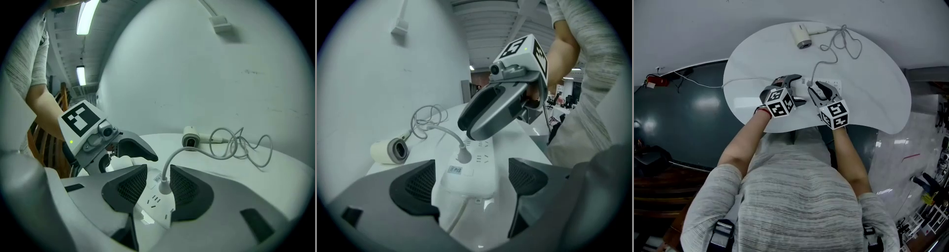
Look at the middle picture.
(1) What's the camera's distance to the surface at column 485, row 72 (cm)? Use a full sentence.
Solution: From the lens, the surface at column 485, row 72 is about 440.1 centimeters away.
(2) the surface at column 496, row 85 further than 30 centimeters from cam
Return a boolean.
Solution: false
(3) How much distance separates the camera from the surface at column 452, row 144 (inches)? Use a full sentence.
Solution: The distance between the lens and the surface at column 452, row 144 is 8.5 inches.
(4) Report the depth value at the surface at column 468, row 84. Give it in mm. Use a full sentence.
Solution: The surface at column 468, row 84 has a depth from the camera of 1107 millimeters.
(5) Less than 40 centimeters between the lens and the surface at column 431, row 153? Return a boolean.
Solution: true
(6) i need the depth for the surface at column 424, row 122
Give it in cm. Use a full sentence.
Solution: In camera coordinates, the surface at column 424, row 122 has a depth of 37.7 centimeters.
